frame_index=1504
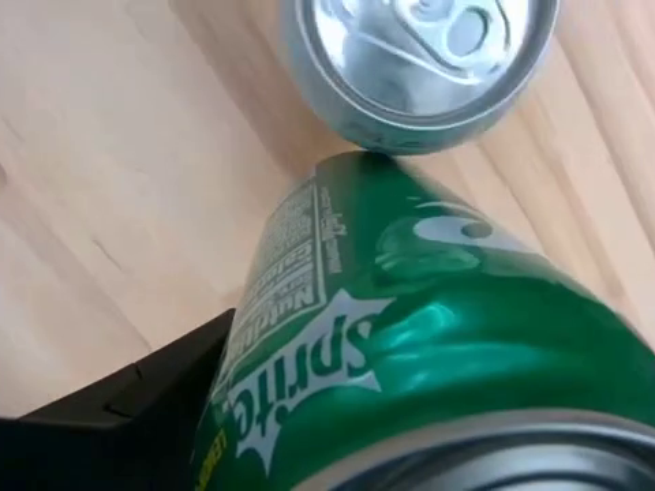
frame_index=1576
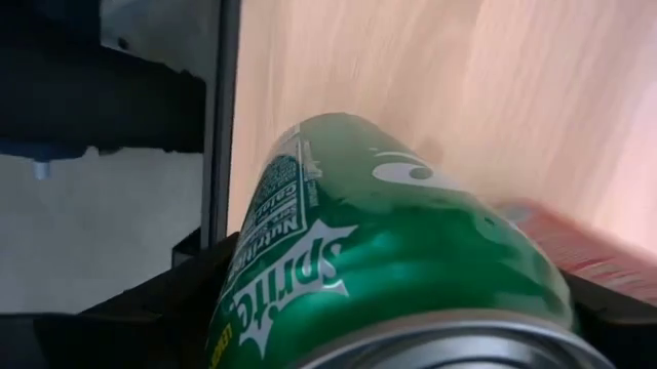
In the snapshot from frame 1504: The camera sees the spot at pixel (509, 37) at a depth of 8.7 centimetres.
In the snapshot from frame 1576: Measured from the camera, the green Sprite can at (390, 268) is 5.1 centimetres away.
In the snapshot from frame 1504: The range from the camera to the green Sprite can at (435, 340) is 5.3 centimetres.
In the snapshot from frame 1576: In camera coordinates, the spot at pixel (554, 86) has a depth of 16.7 centimetres.
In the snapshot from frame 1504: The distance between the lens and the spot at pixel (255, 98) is 20.8 centimetres.
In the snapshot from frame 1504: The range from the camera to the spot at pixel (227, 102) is 20.8 centimetres.
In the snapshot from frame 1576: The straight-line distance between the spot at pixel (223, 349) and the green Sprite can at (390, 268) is 3.3 centimetres.
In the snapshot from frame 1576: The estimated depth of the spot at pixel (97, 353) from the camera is 4.4 centimetres.
